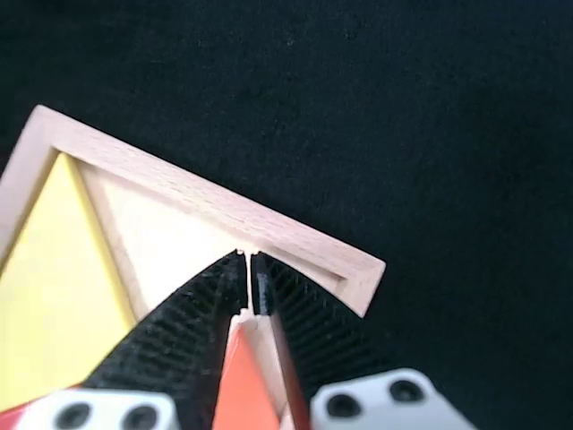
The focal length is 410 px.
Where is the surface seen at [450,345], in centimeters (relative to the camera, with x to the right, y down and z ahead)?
(6.2, 5.0, 14.9)

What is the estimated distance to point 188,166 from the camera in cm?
13.9

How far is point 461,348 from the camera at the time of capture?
0.491 ft

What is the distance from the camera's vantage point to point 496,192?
15.0cm

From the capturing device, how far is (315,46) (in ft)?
0.467

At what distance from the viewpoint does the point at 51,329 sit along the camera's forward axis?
135mm

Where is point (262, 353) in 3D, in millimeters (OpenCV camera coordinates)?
(-7, 51, 143)

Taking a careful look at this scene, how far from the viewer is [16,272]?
5.29 inches

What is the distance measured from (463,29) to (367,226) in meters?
0.079

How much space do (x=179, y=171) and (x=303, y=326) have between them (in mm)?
70

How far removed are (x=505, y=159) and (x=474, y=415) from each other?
0.312ft

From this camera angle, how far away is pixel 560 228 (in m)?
0.152

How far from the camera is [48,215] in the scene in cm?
13.5

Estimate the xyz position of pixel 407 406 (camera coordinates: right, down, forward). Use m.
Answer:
(0.023, 0.036, 0.074)

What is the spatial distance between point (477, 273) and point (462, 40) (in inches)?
3.33

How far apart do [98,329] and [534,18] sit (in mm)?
190

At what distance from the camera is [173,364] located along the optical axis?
0.085 metres
